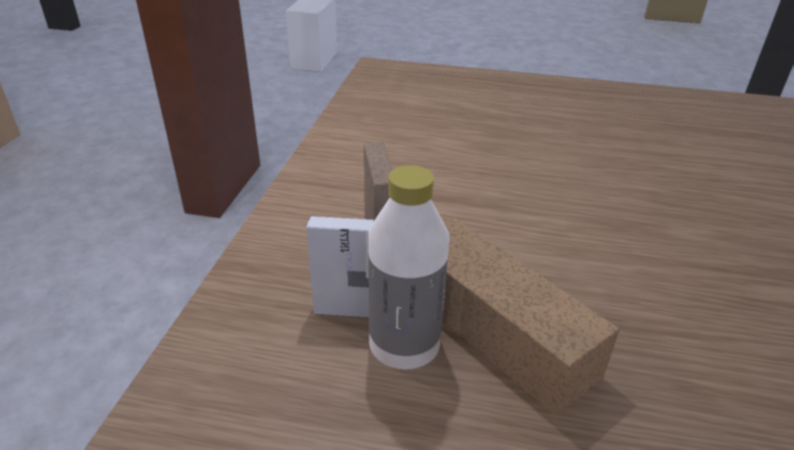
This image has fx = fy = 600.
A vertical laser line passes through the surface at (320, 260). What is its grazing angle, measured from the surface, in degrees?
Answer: 0
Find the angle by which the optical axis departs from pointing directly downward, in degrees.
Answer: 54
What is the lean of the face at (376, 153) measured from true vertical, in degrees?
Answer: 90
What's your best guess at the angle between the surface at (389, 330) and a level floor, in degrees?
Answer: 90
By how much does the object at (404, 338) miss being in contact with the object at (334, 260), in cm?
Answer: 0.9
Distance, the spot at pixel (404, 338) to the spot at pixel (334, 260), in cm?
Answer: 8.5
